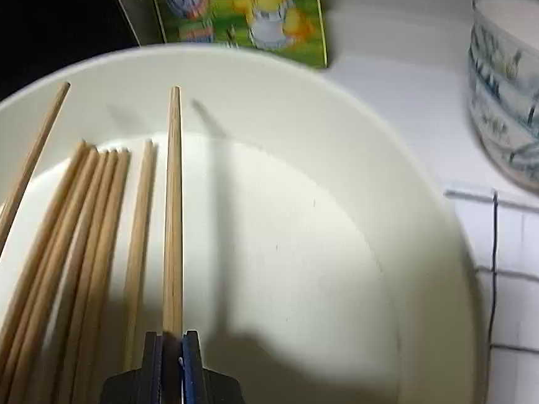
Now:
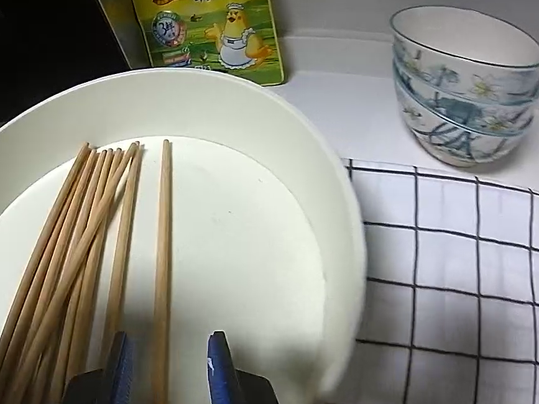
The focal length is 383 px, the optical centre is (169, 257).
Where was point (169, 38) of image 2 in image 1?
[187, 9]
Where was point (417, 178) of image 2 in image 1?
[496, 206]
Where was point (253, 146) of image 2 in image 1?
[305, 154]
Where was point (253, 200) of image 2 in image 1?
[304, 228]
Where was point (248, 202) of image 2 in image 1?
[296, 231]
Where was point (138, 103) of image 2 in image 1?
[151, 89]
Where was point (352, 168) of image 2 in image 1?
hidden
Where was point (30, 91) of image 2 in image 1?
[22, 72]
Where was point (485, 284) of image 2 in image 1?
out of view
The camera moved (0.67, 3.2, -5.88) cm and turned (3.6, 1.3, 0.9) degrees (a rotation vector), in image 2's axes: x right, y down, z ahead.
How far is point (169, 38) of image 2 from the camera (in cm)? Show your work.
In image 1: (187, 9)
Lens distortion: too large to triangulate
Depth by eye ≈ 31.4 cm
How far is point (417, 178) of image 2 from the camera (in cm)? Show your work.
In image 1: (496, 206)
Lens distortion: too large to triangulate
Depth by eye ≈ 21.2 cm
